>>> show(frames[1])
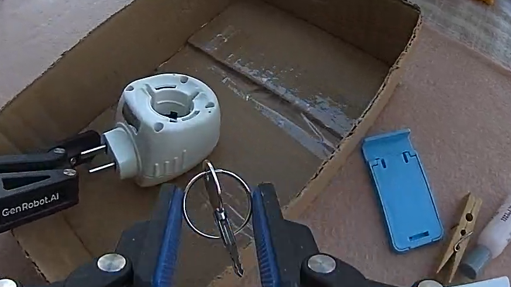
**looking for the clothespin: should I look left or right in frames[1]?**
right

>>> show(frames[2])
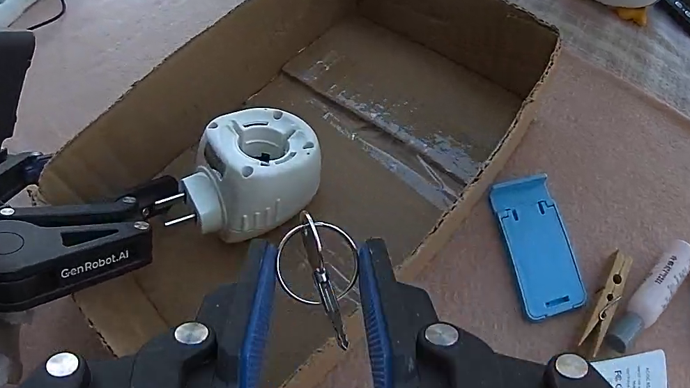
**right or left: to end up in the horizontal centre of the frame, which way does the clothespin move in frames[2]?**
left

